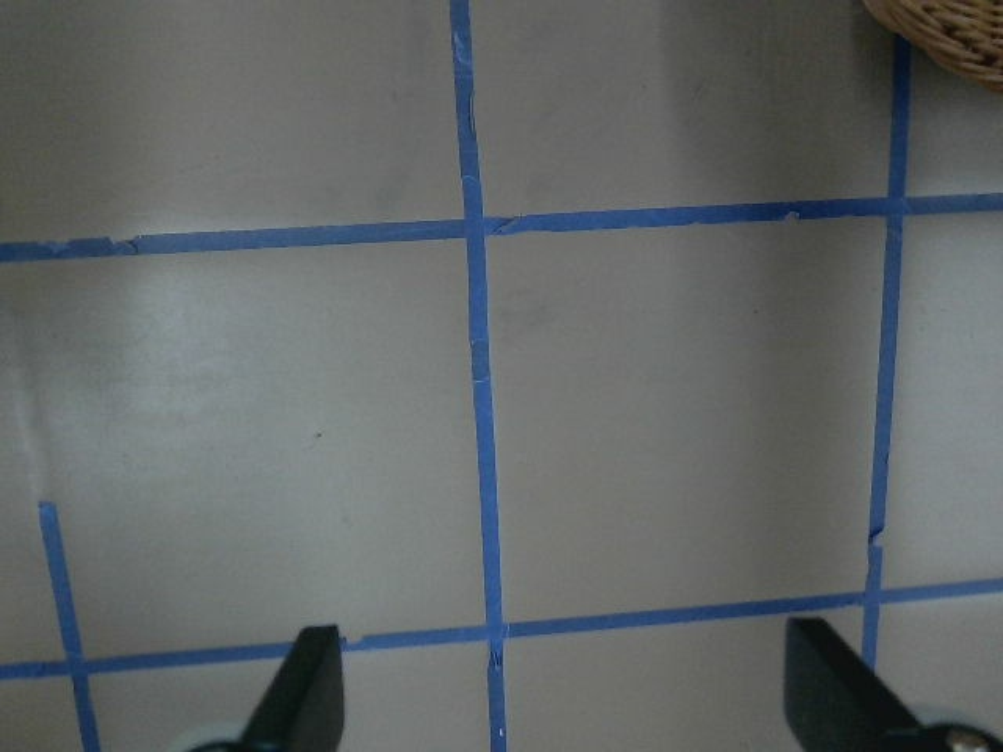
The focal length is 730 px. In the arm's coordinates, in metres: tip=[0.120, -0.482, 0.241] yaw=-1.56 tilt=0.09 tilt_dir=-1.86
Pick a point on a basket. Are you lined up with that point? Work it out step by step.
Basket: at (959, 32)
Going straight down, the gripper lands at: (492, 423)
Offset right in the image ≈ 0.202 m
Offset up in the image ≈ 0.184 m
Image right, in the arm's axes = (cos(yaw), sin(yaw)) = (cos(-1.56), sin(-1.56)) = (0.011, -1.000)
Image up, in the arm's axes = (-sin(yaw), cos(yaw)) = (1.000, 0.011)
Move = offset right × image right + offset up × image up = 0.202 × (0.011, -1.000) + 0.184 × (1.000, 0.011) = (0.186, -0.200) m
Goal = tip + move = (0.120, -0.482) + (0.186, -0.200) = (0.306, -0.682) m
Length of the move = √(0.186² + (-0.200)²) = 0.273 m
Lined up (within 0.02 m)? 0.273 ≥ 0.02, so no
